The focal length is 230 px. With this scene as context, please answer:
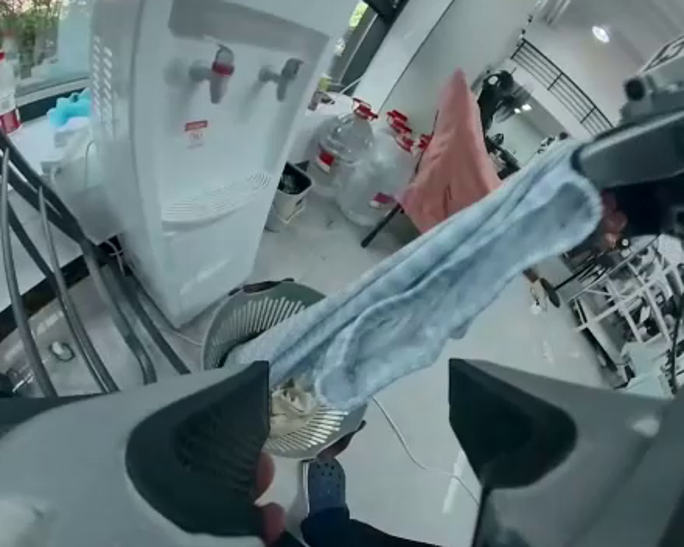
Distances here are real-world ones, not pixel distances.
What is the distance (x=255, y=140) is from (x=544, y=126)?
700.7 centimetres

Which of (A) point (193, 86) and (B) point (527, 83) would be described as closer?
(A) point (193, 86)

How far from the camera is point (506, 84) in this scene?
920mm

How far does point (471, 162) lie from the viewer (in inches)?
26.21

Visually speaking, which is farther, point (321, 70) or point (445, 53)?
point (445, 53)

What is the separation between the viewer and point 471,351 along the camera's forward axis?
3.431ft

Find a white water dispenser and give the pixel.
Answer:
[204,87]

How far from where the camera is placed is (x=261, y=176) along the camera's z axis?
428 millimetres

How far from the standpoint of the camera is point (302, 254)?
3.079ft

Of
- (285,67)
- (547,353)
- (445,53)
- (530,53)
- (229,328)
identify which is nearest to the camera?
(285,67)

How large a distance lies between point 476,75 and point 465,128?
793 mm

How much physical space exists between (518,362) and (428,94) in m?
1.754

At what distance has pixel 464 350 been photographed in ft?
3.370

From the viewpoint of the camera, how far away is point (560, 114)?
350.9 centimetres

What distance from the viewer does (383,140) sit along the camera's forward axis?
945mm

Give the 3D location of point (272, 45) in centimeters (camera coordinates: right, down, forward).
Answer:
(-9.3, -27.7, 20.6)

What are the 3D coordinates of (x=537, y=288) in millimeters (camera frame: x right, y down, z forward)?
(2021, 204, 1976)

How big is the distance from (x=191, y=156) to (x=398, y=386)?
33.74 inches

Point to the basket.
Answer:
[237, 320]
